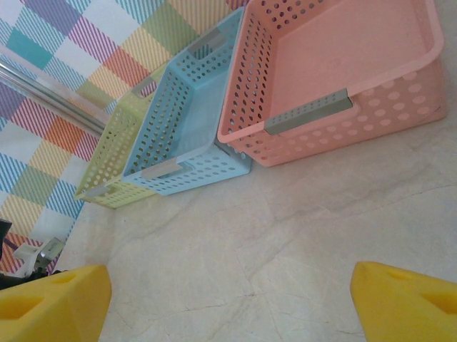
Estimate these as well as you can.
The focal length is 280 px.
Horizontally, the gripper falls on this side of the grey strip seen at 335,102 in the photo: left
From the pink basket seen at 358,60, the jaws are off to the left as seen in the photo.
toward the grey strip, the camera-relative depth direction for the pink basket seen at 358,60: closer
